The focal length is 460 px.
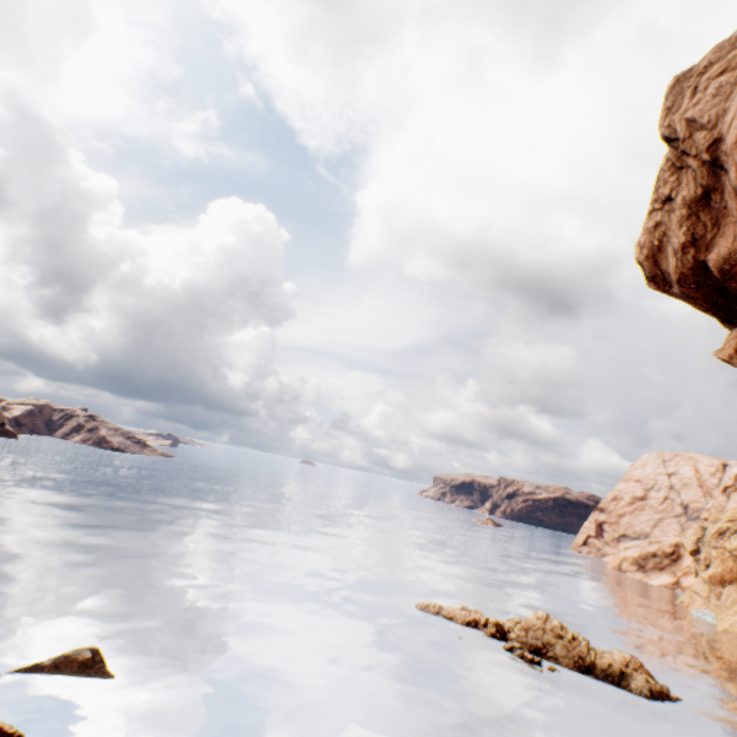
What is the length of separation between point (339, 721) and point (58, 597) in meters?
17.8

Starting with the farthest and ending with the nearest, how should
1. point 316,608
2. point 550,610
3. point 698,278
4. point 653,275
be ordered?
point 550,610
point 316,608
point 653,275
point 698,278

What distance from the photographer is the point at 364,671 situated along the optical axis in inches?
1023

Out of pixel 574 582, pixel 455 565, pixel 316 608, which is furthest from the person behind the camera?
pixel 574 582

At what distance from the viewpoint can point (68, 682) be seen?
18871 mm

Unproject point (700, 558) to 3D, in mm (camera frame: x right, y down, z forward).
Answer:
(49221, 28121, 74151)

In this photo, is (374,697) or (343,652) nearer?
(374,697)

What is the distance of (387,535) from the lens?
77848mm

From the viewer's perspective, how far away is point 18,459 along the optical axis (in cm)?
7741

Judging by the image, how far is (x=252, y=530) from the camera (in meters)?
57.9

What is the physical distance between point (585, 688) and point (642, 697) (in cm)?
381

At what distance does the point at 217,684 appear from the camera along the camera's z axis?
839 inches

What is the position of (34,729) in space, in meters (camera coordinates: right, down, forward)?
(-11.46, 12.23, 15.91)

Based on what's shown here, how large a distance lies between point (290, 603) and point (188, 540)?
17140 millimetres

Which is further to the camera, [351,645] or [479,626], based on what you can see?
[479,626]

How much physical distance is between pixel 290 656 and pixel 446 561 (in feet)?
142

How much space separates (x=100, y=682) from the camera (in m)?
19.4

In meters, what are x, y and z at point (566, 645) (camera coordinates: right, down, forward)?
(13.47, 18.95, 33.98)

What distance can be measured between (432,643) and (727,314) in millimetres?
26406

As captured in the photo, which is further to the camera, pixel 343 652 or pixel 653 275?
pixel 343 652

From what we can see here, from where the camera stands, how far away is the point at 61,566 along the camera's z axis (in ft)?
104

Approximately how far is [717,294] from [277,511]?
2770 inches

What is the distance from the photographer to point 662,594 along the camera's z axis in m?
75.1
